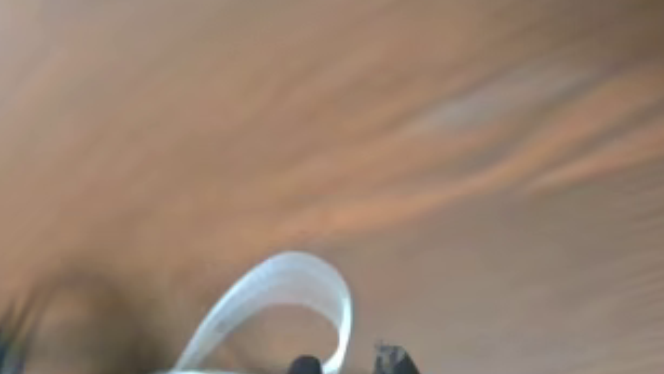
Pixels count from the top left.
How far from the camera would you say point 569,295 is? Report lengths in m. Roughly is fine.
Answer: 0.29
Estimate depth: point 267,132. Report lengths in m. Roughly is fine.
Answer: 0.37
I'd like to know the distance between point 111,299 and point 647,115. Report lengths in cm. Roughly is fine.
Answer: 29
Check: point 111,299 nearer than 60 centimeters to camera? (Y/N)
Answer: Y.
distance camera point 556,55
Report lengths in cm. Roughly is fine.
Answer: 31
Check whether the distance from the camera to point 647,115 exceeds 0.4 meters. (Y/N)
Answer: N.
